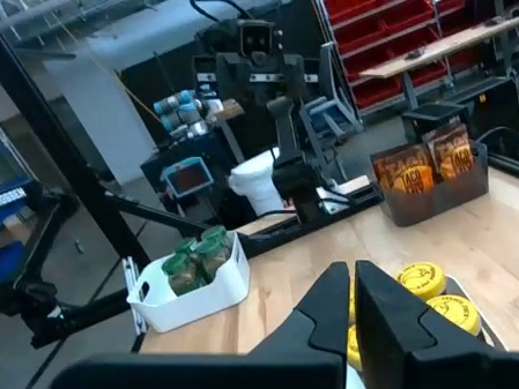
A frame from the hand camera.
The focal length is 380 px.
Ignore everything else; how wide is the green-lidded spice jar located at column 178, row 267? Roughly is fine.
Answer:
2 inches
I'd like the distance from the camera to the green-lidded spice jar located at column 178, row 267. Roughly is fine.
Answer:
24 inches
